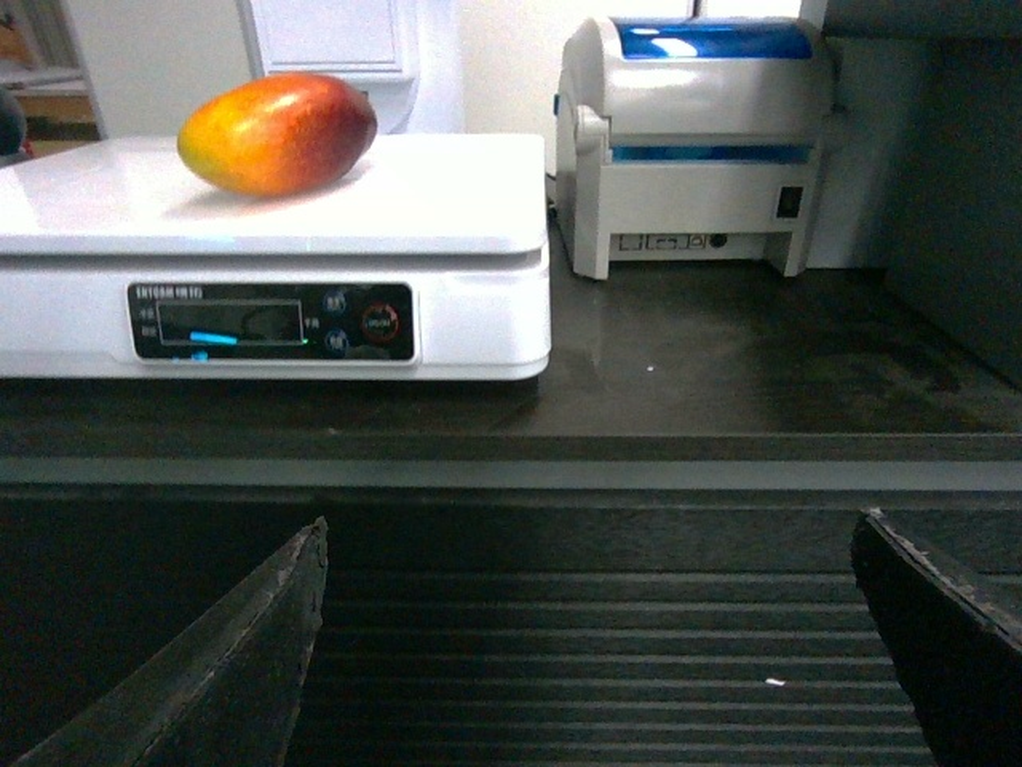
1. Does a 8cm opening suffice to grasp the mango near (281, 135) across its width? Answer in JSON.
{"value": true}
